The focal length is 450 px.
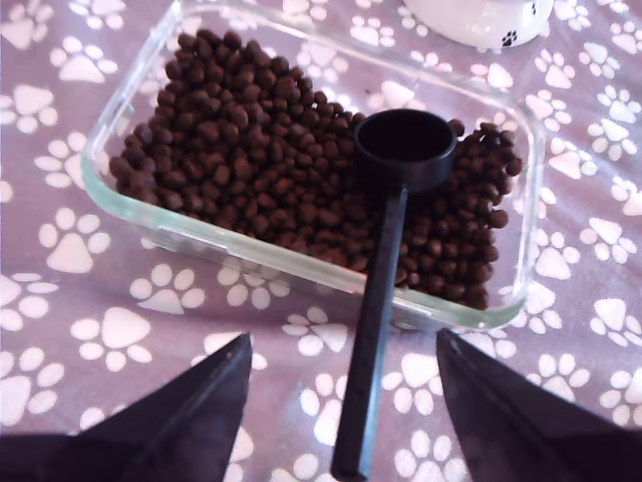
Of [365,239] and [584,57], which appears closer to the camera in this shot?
[365,239]

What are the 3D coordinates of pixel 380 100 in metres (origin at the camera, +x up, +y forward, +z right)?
(0.092, 0.286, 0.033)

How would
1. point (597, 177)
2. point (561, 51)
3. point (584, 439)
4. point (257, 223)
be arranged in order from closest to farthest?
point (584, 439) → point (257, 223) → point (597, 177) → point (561, 51)

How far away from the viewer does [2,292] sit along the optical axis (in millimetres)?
195

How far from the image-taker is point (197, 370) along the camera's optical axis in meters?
0.107

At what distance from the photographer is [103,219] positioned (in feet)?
0.744

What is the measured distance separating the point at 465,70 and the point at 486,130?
0.103 metres

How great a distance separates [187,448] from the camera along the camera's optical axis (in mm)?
90

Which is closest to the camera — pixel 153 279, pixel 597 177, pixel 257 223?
pixel 257 223

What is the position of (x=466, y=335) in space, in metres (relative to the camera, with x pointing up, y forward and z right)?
(-0.045, 0.228, 0.070)

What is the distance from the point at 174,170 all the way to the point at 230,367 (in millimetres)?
116

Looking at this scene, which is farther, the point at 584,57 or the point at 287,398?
the point at 584,57

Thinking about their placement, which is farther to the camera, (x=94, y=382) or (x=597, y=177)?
(x=597, y=177)

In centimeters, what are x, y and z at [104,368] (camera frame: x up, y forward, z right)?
(-5.4, 20.2, -9.9)

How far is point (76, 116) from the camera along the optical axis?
24.5 centimetres

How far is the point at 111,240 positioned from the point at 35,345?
0.057 metres

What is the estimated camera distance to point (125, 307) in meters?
0.203

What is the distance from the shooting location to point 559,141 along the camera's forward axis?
0.296 metres

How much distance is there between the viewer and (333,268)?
17.4 cm

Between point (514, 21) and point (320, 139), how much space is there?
178 millimetres

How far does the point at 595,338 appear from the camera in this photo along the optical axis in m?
0.245

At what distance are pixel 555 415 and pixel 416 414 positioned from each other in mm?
144

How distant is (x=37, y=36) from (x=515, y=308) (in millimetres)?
290
